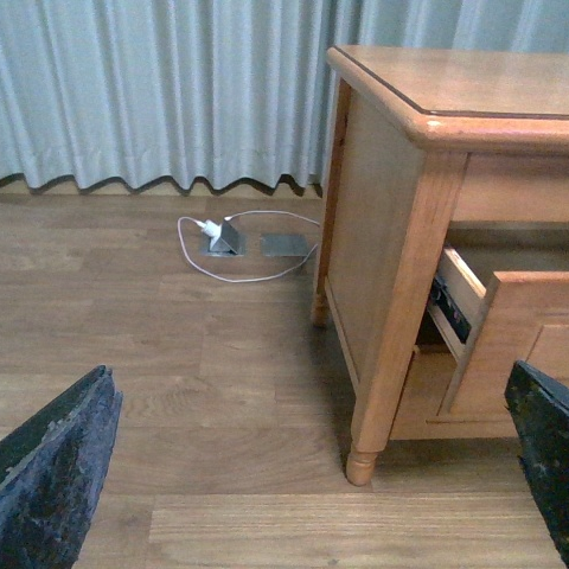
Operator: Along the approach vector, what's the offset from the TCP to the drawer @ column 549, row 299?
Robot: 21.2 cm.
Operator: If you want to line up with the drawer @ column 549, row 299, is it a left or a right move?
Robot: Right.
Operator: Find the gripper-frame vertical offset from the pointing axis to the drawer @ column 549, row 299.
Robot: Down by 10.5 cm.
